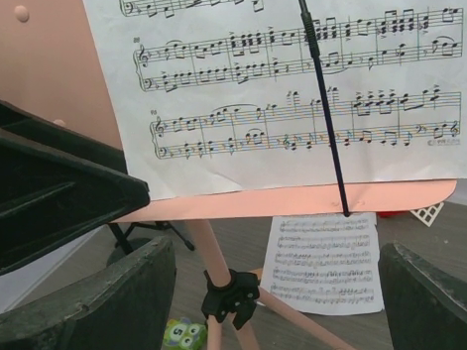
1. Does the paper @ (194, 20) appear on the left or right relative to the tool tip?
Left.
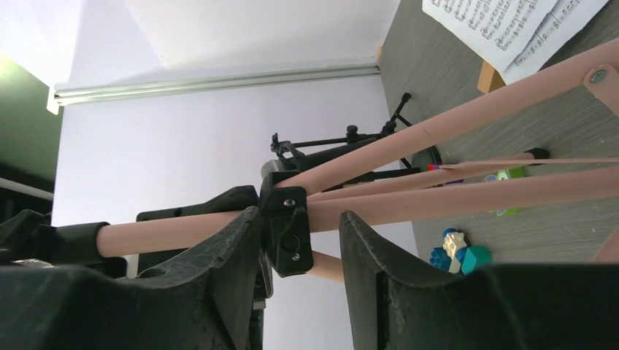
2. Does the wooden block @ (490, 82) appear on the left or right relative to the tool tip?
Right.
